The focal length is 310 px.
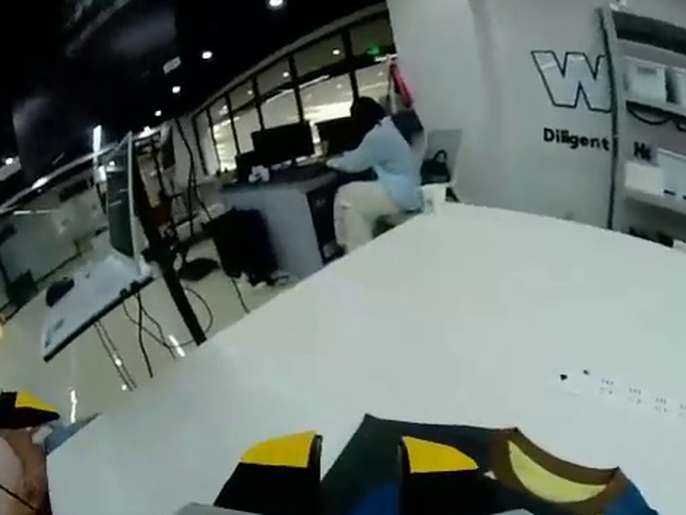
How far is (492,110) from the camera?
1.958 metres

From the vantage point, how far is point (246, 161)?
2510mm

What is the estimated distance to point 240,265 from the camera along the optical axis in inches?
97.56

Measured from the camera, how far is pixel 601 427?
193 millimetres

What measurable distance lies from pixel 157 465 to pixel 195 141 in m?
6.830

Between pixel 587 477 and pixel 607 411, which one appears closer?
pixel 587 477

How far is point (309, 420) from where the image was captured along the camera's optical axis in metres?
0.297

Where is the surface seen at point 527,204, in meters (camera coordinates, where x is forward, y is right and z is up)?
(2.144, 1.456, 0.468)

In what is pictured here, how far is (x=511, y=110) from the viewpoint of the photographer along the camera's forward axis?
1.947 m

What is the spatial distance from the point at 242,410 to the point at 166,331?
6.921 feet

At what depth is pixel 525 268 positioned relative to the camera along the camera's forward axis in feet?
1.651

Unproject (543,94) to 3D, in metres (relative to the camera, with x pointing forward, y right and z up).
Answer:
(1.725, 1.455, 1.281)

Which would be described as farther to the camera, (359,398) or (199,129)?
(199,129)

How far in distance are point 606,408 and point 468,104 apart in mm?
2304

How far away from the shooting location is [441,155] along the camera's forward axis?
76.74 inches

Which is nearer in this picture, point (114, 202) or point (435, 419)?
point (435, 419)

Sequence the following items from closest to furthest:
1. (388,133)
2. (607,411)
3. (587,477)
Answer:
(587,477) → (607,411) → (388,133)

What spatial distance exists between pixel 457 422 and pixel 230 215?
2.448 m

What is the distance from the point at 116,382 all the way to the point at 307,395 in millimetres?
1954

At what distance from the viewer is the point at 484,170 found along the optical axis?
7.131 ft

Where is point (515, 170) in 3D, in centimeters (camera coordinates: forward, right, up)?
(211.3, 134.1, 72.7)

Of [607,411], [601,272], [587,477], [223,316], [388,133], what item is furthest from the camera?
[223,316]

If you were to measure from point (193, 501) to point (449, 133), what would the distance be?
2139mm
